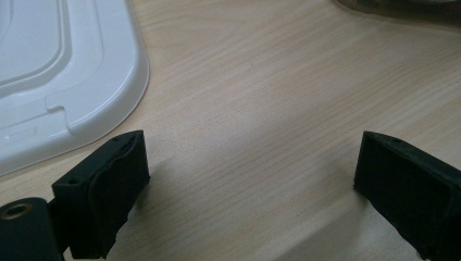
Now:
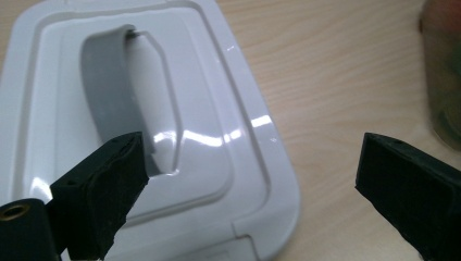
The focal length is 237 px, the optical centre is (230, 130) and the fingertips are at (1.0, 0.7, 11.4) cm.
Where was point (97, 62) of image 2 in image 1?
out of view
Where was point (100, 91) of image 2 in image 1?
out of view
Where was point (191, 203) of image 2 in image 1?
[9, 85]
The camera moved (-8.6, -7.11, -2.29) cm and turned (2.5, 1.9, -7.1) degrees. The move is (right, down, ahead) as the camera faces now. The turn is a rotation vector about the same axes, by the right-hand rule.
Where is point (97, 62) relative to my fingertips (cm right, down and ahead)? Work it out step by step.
Match in image 1: out of view, so can't triangulate
Estimated depth ≈ 12.9 cm
Right of the camera = (x - centre x) × depth / focal length = (97 - 230) × 12.9 / 237 = -7.2 cm
Down from the camera = (y - centre y) × depth / focal length = (62 - 130) × 12.9 / 237 = -3.7 cm
Offset = (right, down, depth) - fingertips = (-7.2, -3.7, 12.9) - (1.0, 0.7, 11.4) = (-8.2, -4.4, 1.5) cm
Between the fingers? no
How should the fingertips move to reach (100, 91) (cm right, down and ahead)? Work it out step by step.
Match in image 1: out of view, so can't triangulate
Estimated depth ≈ 12.4 cm
Right of the camera = (x - centre x) × depth / focal length = (100 - 230) × 12.4 / 237 = -6.8 cm
Down from the camera = (y - centre y) × depth / focal length = (91 - 130) × 12.4 / 237 = -2.0 cm
Offset = (right, down, depth) - fingertips = (-6.8, -2.0, 12.4) - (1.0, 0.7, 11.4) = (-7.8, -2.7, 1.0) cm
Between the fingers? no
